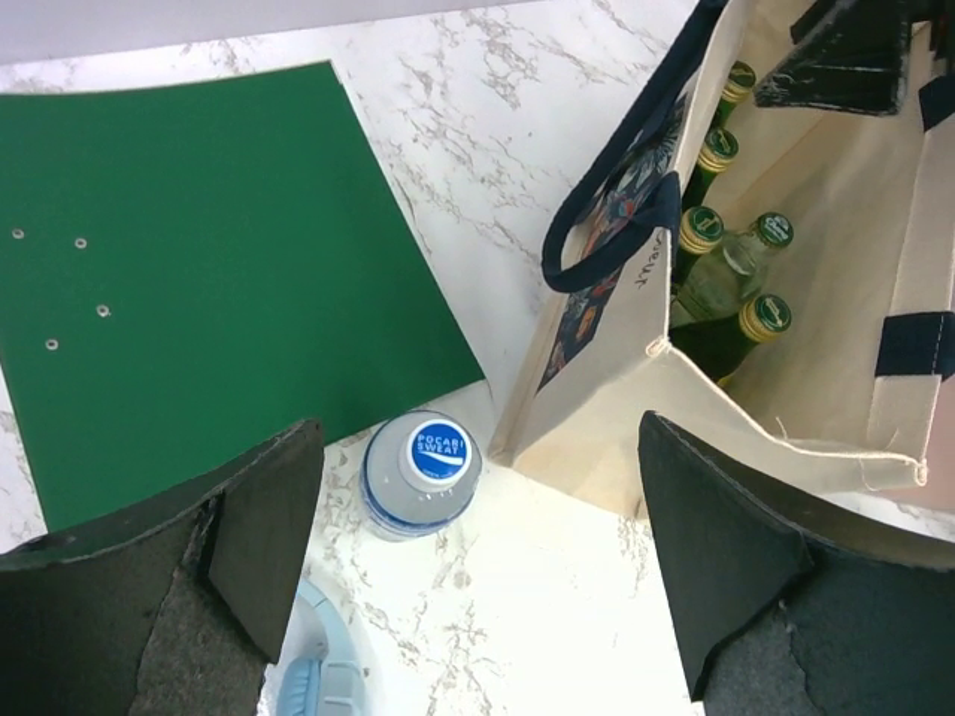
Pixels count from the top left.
In a horizontally flipped copy of this image, which side of the green binder would the cap at pixel (764, 316) be on, left or right? Answer in JSON. -> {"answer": "left"}
Rotating the picture 90 degrees counterclockwise, which would sit farther left, the green binder or the blue-capped bottle at pixel (423, 458)? Answer in JSON. -> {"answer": "the green binder"}
A point further along the ray from the blue-capped bottle at pixel (423, 458) past the green binder lies on which side of the green binder, right or left? Answer in JSON. -> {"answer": "left"}
Pulled directly away from the camera, would the green binder lead the way ahead of the blue-capped bottle at pixel (423, 458)? Answer in JSON. -> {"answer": "yes"}
If someone viewed this photo upside down, would the blue-capped bottle at pixel (423, 458) look lower than the green binder to them? Answer in JSON. -> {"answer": "no"}
To help a person at the camera spot the cap at pixel (764, 316), should I tell them it's right or left of the blue-capped bottle at pixel (423, 458)? Answer in JSON. -> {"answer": "right"}
